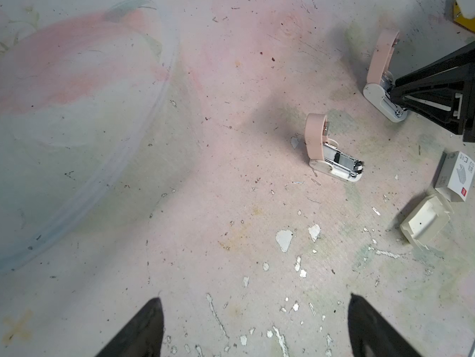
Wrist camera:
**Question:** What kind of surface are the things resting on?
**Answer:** A worn, pale pinkish surface with chipped paint

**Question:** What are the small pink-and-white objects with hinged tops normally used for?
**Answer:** Fastening sheets of paper together

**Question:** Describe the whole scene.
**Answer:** Two small pink-and-white staplers stand open on a worn, paint-stained surface, and a black gripper is at one of them. A small white box and a small pale open container lie nearby. Part of a large, round, see-through object is on the left, and dark gripper fingers show at the bottom edge.

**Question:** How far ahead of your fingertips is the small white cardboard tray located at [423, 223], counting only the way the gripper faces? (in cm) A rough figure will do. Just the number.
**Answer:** 16

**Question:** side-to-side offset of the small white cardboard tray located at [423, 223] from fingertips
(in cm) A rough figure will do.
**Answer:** 20 to the right

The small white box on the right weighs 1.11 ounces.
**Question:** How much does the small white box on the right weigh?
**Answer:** The small white box weighs 1.11 ounces.

